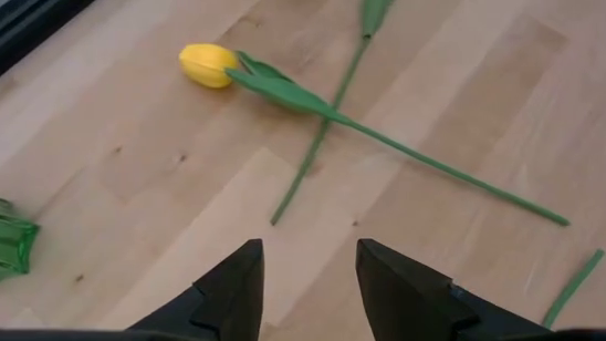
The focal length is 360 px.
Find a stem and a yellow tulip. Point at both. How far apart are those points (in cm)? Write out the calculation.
Stem: at (324, 127), depth ≈ 28.3 cm
Yellow tulip: at (206, 58), depth ≈ 26.7 cm
Gap across the image ≈ 10.3 cm
Depth gap = 28.3 - 26.7 = 1.6 cm
Distance = sqrt(gap across the image^2 + depth gap^2) = sqrt(10.3^2 + 1.6^2) = 10.4 cm
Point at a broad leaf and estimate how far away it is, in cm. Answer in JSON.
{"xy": [258, 68], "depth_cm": 29.1}
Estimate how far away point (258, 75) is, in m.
0.286
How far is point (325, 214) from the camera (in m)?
0.263
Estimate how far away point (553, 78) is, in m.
0.301
